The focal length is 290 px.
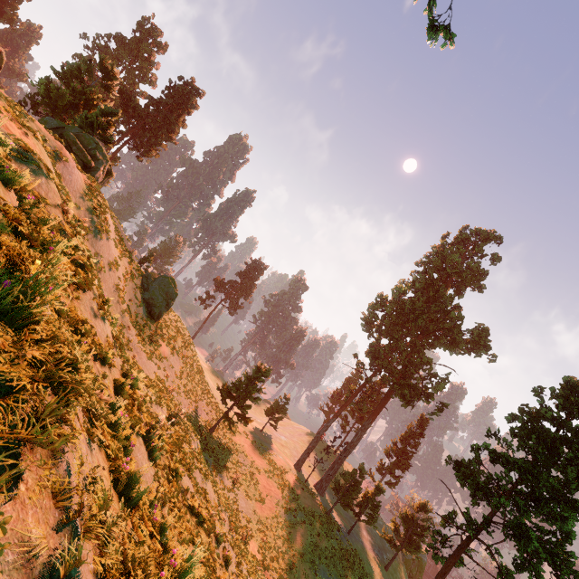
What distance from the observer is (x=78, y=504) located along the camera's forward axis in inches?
70.6

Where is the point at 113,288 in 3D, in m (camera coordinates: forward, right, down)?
(18.11, -11.01, -0.08)

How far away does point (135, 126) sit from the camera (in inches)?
1784

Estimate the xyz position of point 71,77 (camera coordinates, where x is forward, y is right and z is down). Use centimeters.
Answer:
(2605, -1958, -1909)

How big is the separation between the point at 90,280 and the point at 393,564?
48350mm

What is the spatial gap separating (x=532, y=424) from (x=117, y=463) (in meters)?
25.3

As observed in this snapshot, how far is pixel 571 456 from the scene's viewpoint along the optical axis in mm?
17641

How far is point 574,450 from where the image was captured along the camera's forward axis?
18.2 m

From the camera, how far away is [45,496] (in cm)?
165

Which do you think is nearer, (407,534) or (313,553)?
(313,553)

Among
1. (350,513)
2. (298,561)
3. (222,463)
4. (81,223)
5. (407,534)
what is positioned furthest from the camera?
(350,513)

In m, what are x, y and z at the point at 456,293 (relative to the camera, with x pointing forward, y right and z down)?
(41.94, 24.18, 0.59)

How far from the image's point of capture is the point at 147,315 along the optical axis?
81.3 feet

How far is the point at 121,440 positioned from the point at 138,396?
4461mm

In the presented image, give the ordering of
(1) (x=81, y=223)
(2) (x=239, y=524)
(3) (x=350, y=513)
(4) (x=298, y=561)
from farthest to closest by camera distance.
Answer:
1. (3) (x=350, y=513)
2. (4) (x=298, y=561)
3. (2) (x=239, y=524)
4. (1) (x=81, y=223)

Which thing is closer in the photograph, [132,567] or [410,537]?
[132,567]

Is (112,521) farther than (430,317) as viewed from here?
No

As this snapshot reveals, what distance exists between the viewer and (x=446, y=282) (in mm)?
41781

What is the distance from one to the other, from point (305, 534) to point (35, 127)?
34171 mm

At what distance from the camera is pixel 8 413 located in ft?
4.86

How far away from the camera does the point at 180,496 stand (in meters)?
9.40

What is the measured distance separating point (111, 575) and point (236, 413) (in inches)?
1175

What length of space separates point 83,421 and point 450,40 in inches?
530
